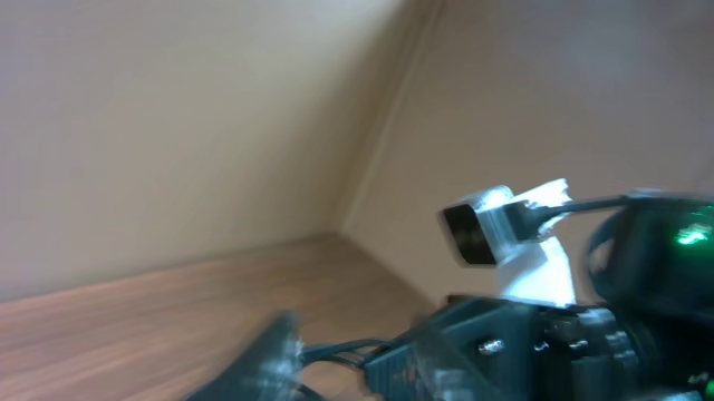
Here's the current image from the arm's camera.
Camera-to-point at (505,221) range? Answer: about 20.9 cm
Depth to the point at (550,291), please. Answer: about 24.0 cm
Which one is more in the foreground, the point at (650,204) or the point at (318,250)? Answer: the point at (650,204)
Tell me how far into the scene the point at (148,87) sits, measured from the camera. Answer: about 53.6 cm
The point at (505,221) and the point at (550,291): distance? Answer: about 7.2 cm
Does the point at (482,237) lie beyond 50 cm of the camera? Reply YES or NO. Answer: NO
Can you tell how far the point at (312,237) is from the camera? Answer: about 102.9 cm
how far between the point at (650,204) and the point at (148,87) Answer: about 60.8 cm
